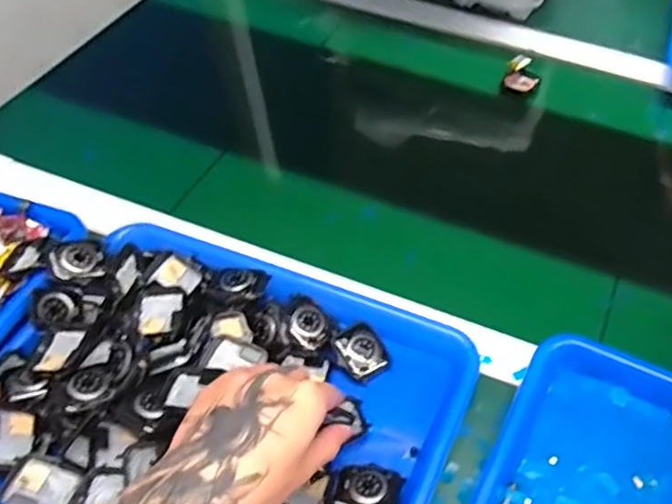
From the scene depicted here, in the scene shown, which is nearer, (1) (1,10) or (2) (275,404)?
(2) (275,404)

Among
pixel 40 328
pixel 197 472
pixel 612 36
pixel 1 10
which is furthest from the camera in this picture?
pixel 1 10

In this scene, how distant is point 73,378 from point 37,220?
0.553 ft

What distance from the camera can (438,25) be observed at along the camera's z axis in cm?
80.7

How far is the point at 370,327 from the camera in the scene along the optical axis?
47.3 centimetres

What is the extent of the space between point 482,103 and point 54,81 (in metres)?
0.530

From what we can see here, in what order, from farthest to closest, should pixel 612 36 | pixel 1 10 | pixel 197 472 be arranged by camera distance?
1. pixel 1 10
2. pixel 612 36
3. pixel 197 472

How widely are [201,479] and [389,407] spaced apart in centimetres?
17.0

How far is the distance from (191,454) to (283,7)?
0.741 metres

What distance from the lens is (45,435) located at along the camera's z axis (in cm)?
44.5

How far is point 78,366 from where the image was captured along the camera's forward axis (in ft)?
1.502

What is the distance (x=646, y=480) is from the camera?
1.263ft

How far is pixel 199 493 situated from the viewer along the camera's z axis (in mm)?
312

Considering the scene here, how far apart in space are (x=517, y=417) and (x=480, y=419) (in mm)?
40

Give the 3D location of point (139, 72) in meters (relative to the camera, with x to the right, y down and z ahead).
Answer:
(-0.248, -0.230, 0.863)

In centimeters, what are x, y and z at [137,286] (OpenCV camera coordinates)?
(-14.6, 2.9, 48.5)

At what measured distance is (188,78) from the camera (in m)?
0.918

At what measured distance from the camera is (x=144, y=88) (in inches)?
34.53

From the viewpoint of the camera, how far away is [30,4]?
144.2cm

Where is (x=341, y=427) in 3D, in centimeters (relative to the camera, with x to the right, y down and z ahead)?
(0.5, 12.1, 40.7)

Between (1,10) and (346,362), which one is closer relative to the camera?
(346,362)

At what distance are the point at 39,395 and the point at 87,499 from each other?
85mm

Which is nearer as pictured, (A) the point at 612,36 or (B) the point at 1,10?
(A) the point at 612,36
